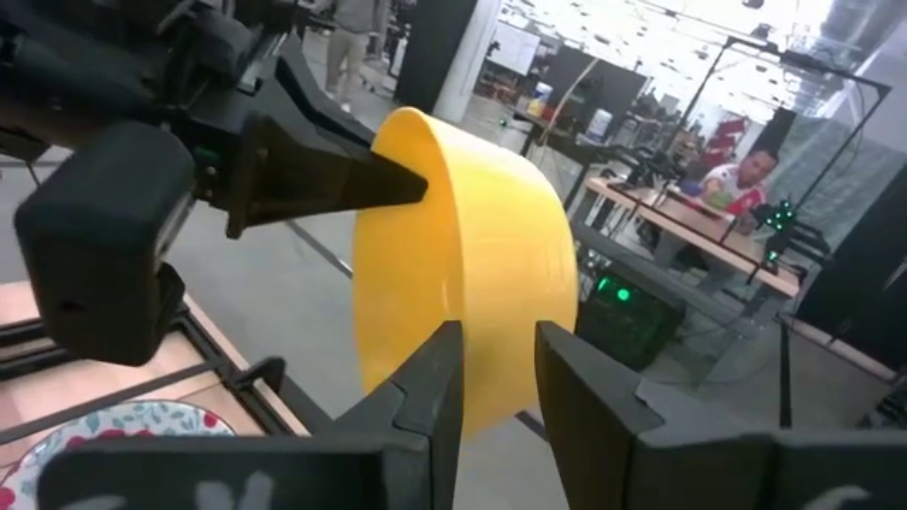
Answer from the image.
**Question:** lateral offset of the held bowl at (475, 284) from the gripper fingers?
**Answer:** left: 0.6 cm

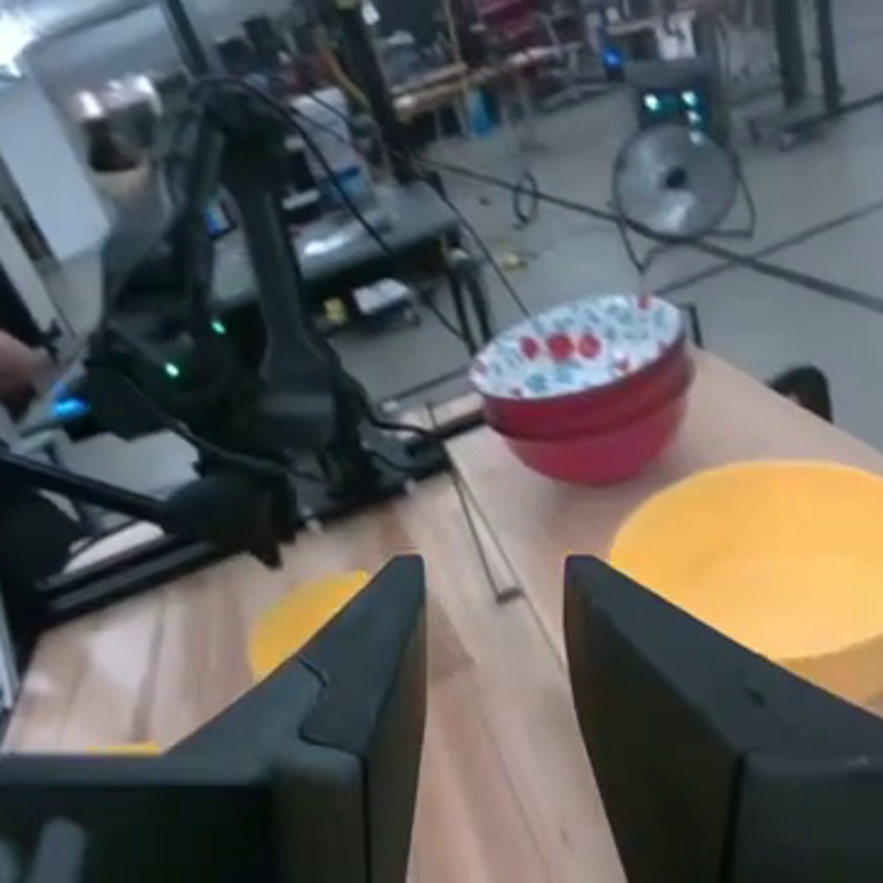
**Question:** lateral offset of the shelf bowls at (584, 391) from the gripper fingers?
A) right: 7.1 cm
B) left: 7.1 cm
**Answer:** A

